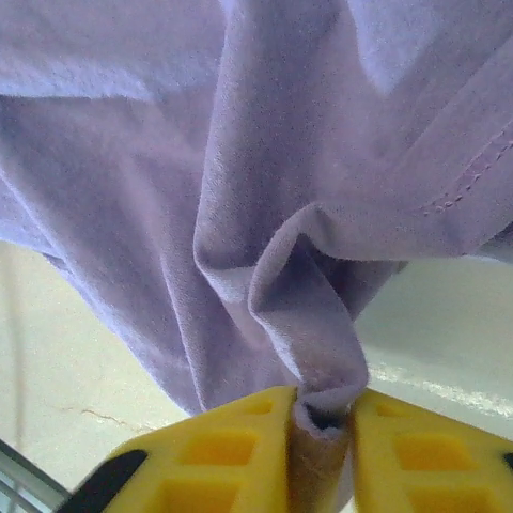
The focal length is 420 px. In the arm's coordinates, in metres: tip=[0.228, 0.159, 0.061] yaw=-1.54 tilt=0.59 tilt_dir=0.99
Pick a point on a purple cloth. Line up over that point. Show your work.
Purple cloth: pixel (229, 166)
Going straight down, the gripper lands at: (398, 340)
Gap right in the picture ≈ -0.027 m
Gap up in the picture ≈ 0.054 m
Picture right, in the arm's axes = (cos(yaw), sin(yaw)) = (cos(-1.54), sin(-1.54)) = (0.031, -1.000)
Picture up, in the arm's axes = (-sin(yaw), cos(yaw)) = (1.000, 0.031)
Move = gap right × picture right + gap up × picture up = -0.027 × (0.031, -1.000) + 0.054 × (1.000, 0.031) = (0.053, 0.029) m
Goal = tip + move = (0.228, 0.159) + (0.053, 0.029) = (0.281, 0.188) m
Length of the move = √(0.053² + 0.029²) = 0.060 m
Lined up before moving (within 0.02 m)? 0.060 ≥ 0.02, so no
